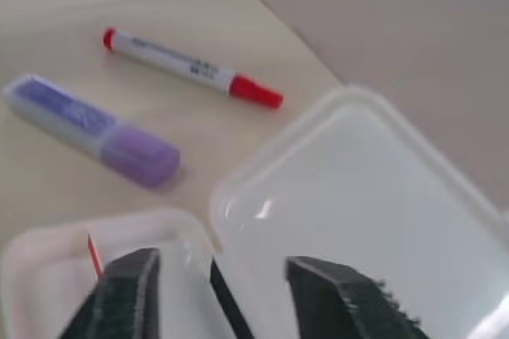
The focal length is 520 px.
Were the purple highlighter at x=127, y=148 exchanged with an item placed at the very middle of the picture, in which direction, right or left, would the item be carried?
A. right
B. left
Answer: B
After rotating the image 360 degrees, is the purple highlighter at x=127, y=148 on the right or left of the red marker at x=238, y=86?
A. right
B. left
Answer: B
